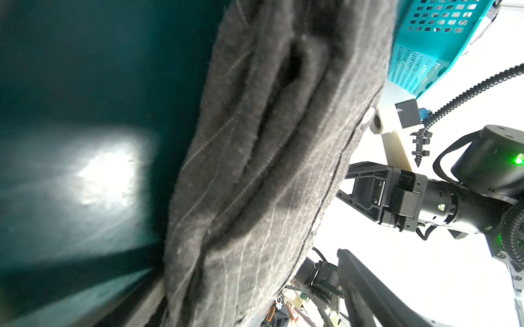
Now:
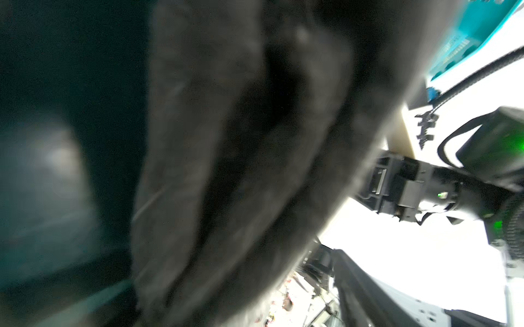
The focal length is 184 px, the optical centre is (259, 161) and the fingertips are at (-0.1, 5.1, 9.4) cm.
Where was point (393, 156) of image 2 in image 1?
[391, 169]
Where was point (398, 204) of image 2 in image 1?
[398, 214]
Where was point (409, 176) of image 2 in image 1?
[407, 188]
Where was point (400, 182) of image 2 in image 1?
[399, 193]
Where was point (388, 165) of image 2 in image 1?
[387, 177]
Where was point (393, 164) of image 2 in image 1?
[392, 177]
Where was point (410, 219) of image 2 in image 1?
[410, 229]
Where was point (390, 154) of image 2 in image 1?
[389, 168]
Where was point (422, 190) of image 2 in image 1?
[419, 200]
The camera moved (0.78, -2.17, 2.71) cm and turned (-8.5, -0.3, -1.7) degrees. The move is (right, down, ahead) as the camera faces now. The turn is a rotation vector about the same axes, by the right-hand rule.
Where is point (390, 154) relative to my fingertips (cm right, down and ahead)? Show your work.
In image 1: (389, 168)
Lens distortion: small
With the camera's turn undone = (389, 168) rotated by (8.5, 0.3, 1.7) degrees = (391, 145)
Shift in y = 145 − 154 = -9 px, too small to triangulate
Depth by eye ≈ 21.2 cm
Right of the camera ≈ 15.2 cm
Down from the camera ≈ -0.7 cm
From the fingertips = (right, down, depth) − fingertips = (15.2, -0.7, 21.2) − (-0.1, 5.1, 9.4) = (15.3, -5.8, 11.8) cm
Between the fingers? no
